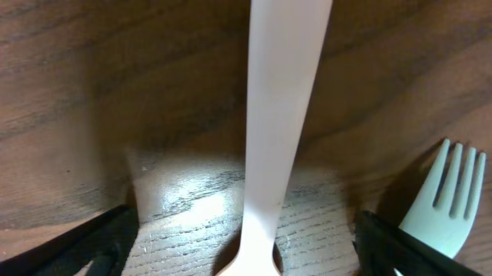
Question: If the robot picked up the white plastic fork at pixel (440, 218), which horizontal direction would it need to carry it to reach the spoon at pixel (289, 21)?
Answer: Left.

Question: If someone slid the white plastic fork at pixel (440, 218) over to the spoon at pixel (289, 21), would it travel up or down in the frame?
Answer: Up.

